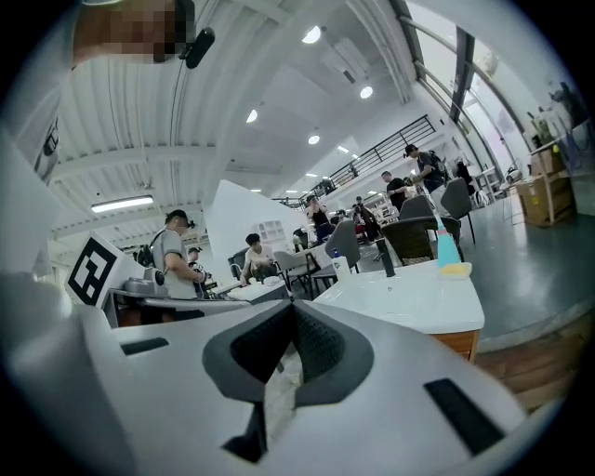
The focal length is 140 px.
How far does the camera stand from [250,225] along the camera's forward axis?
12.969 feet

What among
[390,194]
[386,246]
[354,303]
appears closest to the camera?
[354,303]

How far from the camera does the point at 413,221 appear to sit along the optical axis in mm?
625

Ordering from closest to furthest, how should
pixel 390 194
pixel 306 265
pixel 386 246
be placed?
pixel 386 246 → pixel 306 265 → pixel 390 194

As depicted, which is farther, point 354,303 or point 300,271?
point 300,271

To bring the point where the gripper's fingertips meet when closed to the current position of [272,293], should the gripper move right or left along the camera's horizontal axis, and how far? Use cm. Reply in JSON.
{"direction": "left", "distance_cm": 18.8}

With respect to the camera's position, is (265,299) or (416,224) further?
(265,299)

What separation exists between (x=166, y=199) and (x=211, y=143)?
1847 mm

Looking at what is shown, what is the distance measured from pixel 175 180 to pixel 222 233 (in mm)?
1596

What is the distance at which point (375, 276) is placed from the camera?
62.4 centimetres

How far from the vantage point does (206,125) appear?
1.407m

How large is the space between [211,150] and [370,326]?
2.535 metres

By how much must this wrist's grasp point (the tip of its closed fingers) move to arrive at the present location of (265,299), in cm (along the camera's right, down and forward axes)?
(-24.3, 50.4, 99.3)

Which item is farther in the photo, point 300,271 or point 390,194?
point 390,194

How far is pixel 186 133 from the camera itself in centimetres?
134.9

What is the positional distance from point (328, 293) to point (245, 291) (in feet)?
3.408

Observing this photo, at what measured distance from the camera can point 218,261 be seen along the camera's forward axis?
9.481 ft

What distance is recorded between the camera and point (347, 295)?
1.882 feet

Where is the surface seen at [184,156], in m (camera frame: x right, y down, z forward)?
(-1.550, -1.079, 1.513)

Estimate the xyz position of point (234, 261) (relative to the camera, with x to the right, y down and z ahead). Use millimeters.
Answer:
(-1273, 594, 2788)

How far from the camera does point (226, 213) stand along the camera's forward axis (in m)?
3.502

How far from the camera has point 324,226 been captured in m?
2.276

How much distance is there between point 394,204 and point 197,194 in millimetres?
4396

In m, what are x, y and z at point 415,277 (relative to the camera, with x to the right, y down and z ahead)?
(0.477, 0.175, 0.444)

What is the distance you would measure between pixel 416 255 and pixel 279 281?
3.699ft

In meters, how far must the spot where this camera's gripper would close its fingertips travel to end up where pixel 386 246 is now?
0.616

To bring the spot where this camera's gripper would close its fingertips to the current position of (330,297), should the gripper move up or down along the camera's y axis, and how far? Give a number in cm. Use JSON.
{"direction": "down", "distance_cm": 24.4}
